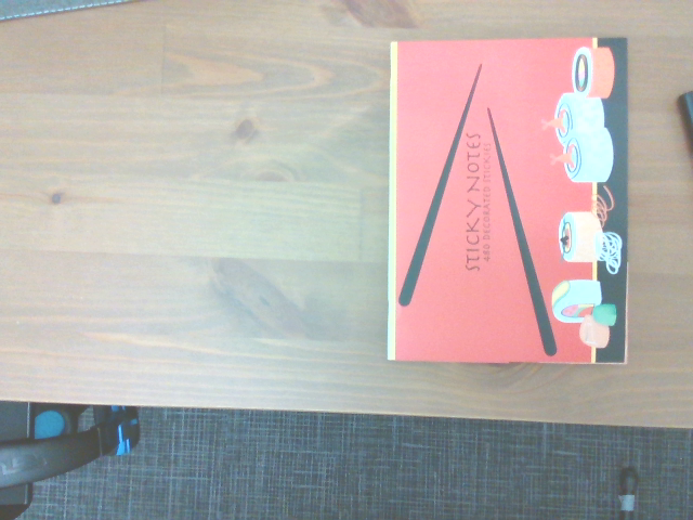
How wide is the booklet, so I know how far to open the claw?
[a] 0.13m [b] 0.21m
[a]

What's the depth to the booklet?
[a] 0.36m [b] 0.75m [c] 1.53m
[a]

